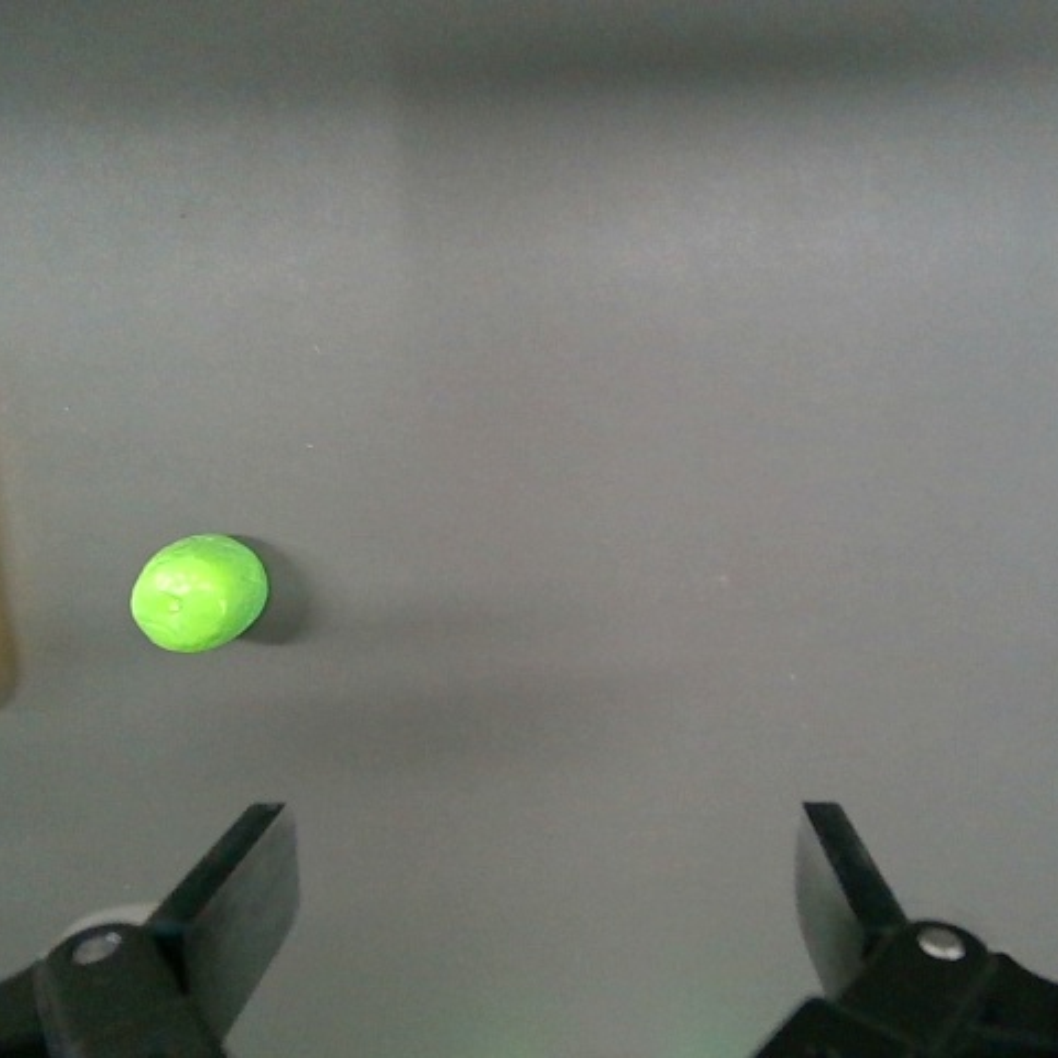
- How wide is the green apple, so I know how far to open the claw? A rough figure will do.
- ~81 mm
- Where along the depth axis is the green apple, counting from the camera? A rough figure will do.
- ~518 mm
